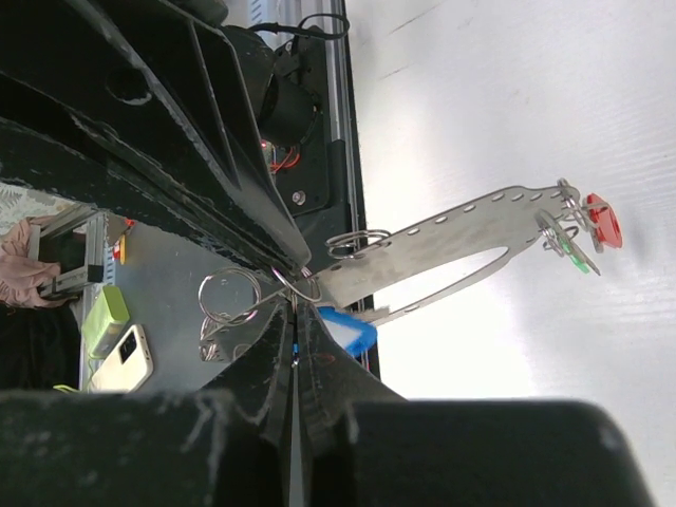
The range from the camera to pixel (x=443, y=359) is 35.1 cm.
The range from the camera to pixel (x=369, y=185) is 41.4 cm.
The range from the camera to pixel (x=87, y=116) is 9.0 cm.
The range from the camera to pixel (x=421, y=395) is 35.7 cm.
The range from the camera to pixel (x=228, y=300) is 51.4 cm.
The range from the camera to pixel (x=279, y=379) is 8.4 cm.
